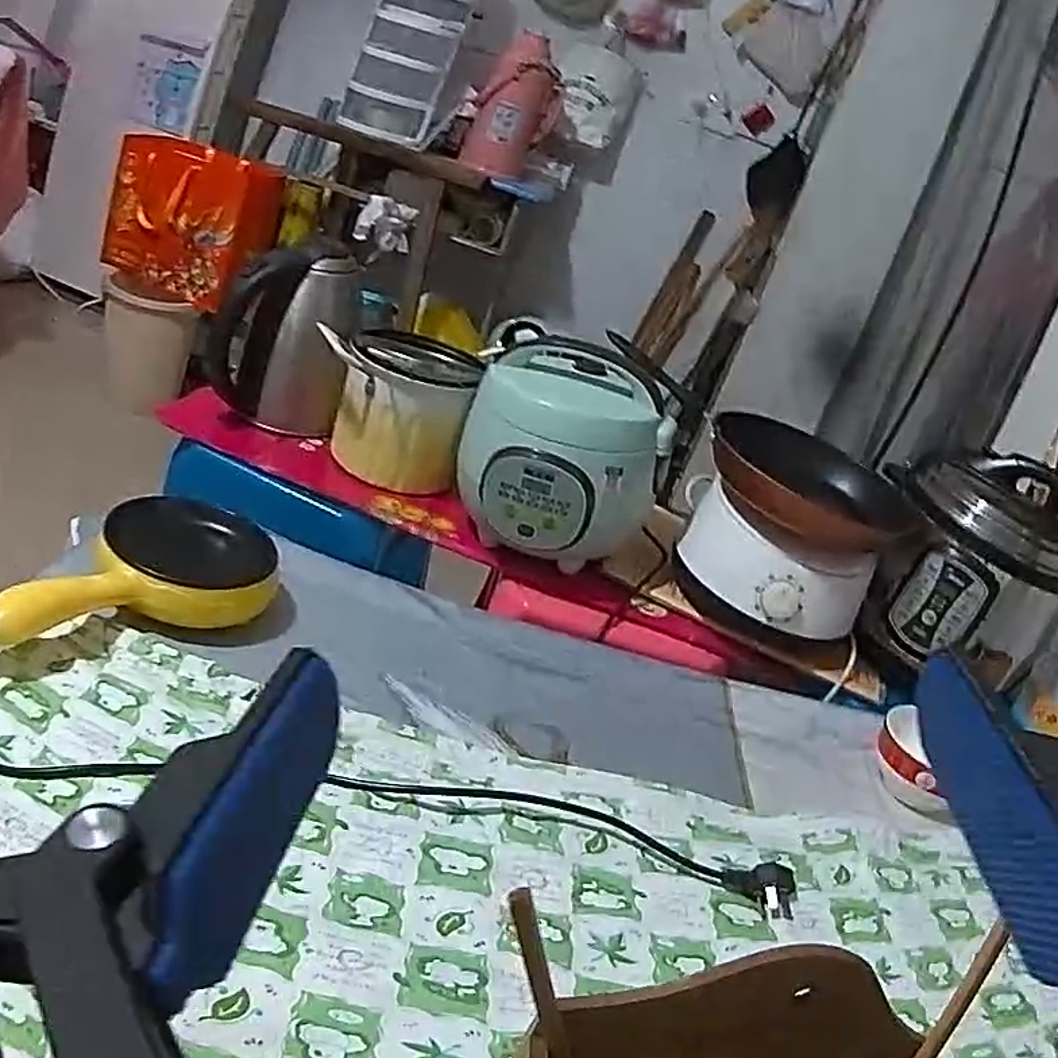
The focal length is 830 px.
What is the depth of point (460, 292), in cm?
214.8
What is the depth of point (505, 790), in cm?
51.5
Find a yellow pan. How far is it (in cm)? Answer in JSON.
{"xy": [178, 560], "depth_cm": 55.9}
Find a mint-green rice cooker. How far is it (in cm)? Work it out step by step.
Location: (560, 444)
Opposite edges: (469, 418), (654, 486)
Apparent size = √((654 − 469)² + (486 − 418)²) = 197 px
True size ≈ 20.3 cm
Distance = focal length × true size ÷ apparent size = 830 × 20.3 ÷ 197 = 85.5 cm
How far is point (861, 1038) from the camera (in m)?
0.21
